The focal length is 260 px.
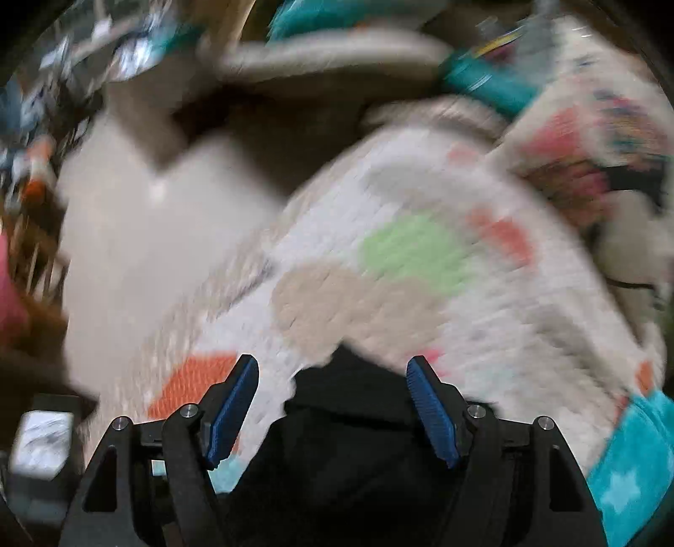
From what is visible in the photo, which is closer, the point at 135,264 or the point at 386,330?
the point at 386,330

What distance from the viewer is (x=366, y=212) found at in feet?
0.768

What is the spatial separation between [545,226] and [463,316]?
185mm

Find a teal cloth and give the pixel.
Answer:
(632, 463)

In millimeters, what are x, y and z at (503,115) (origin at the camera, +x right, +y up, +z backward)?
(255, 263, -261)

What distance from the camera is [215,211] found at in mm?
673

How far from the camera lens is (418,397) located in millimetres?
96

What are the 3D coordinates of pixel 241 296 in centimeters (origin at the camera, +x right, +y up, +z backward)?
(-7.7, -0.5, -20.8)

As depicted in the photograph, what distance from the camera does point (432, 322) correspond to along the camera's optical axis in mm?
193

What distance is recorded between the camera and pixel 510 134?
0.771 feet

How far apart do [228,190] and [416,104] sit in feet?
1.967

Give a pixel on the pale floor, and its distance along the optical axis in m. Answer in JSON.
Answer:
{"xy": [139, 252], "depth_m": 0.615}

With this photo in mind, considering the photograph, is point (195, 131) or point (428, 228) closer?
point (428, 228)

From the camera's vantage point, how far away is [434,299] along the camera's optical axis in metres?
0.200

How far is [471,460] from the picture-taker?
51 mm

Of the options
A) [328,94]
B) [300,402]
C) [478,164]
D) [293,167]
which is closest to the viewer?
[300,402]

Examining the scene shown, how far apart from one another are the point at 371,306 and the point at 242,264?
4.81 inches

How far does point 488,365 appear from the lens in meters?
0.182

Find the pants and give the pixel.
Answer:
(349, 441)

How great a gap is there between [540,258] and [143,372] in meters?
0.422
